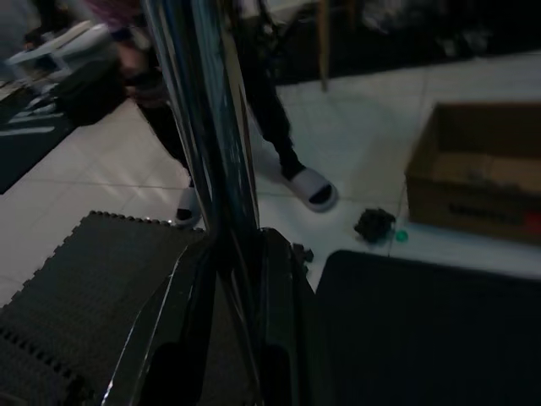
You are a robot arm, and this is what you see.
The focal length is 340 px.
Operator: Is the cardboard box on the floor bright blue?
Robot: Brown
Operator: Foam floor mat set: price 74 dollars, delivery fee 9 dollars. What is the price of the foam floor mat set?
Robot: 74 dollars
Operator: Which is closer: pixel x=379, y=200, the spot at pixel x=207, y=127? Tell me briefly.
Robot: Going with the spot at pixel x=207, y=127.
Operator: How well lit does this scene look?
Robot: Dim and rather dark
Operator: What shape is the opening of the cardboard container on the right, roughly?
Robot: Rectangular
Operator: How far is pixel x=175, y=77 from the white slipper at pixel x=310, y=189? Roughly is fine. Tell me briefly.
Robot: Around 88cm, point to point.
